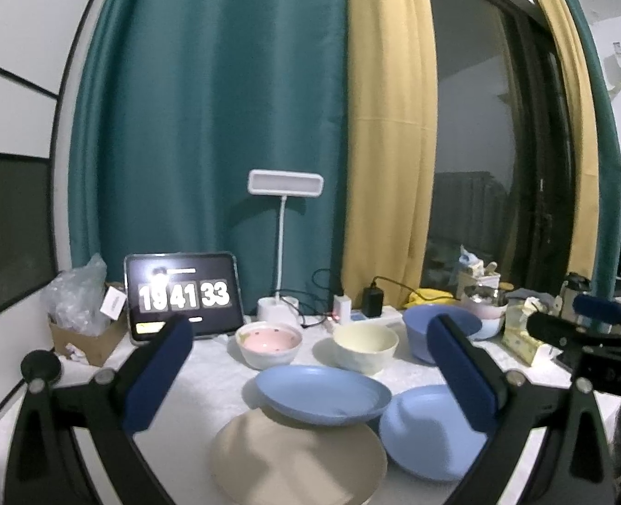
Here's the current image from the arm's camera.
Operator: what depth is the beige plate @ (295,475) at
Roughly is fine.
Robot: about 10 inches
Operator: Depth to the bagged box @ (79,313), please. Roughly is fine.
Robot: about 14 inches
Operator: In terms of distance to the camera, which is greater: the spot at (298,338) or the shallow blue plate @ (323,394)?
Robot: the spot at (298,338)
Operator: camera to the spot at (473,422) distance pls
Roughly is fine.
Robot: about 3 inches
Operator: the depth at the spot at (506,246)? Roughly is fine.
Robot: about 51 inches
Operator: I'd like the distance from the camera to the spot at (202,343). Roughly is fine.
Robot: about 21 inches
Operator: Could you estimate how far the spot at (437,221) is from the camera? Roughly is fine.
Robot: about 46 inches
